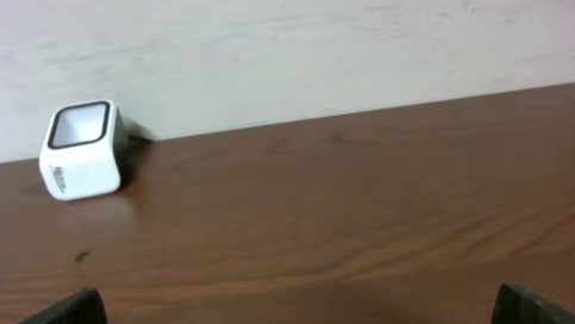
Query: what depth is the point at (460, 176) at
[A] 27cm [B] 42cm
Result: B
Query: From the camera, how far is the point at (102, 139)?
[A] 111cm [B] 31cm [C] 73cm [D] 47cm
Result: D
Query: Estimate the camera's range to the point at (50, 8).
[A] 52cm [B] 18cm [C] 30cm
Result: A
